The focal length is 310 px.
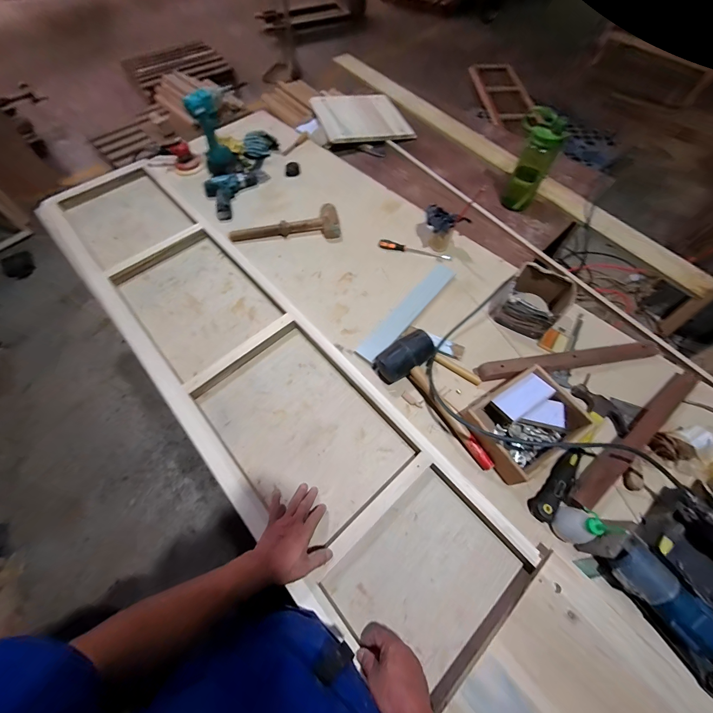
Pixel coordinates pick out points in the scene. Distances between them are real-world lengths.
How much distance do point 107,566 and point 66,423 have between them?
2.268 feet

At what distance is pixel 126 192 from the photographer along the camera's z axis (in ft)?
3.58

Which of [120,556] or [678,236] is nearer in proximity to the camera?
[120,556]

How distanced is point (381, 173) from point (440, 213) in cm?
40.6

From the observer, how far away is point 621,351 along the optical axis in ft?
2.46

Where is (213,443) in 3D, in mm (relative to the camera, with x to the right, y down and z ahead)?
(-314, 191, 672)

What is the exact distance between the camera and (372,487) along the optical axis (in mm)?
649

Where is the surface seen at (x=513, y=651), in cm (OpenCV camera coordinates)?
(25.1, 47.3, 49.0)

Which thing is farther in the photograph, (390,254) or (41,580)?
(41,580)

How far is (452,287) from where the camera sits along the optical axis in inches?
34.51

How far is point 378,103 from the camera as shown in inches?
50.30

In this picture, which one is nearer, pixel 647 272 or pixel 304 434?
pixel 304 434

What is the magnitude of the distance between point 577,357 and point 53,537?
6.461 feet

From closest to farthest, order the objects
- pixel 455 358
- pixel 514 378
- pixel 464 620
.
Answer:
pixel 464 620
pixel 514 378
pixel 455 358

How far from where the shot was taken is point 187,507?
1306 millimetres

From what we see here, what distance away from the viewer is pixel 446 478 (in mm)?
630

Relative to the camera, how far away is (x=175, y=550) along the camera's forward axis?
1.23 metres

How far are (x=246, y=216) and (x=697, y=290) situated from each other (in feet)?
4.48

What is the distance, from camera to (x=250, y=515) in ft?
1.90

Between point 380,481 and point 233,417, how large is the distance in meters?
0.37

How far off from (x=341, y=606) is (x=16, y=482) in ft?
5.36

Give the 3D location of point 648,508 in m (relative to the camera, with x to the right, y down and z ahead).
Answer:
(0.585, 0.304, 0.611)

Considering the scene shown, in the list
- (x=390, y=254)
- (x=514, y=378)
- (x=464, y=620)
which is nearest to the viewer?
(x=464, y=620)
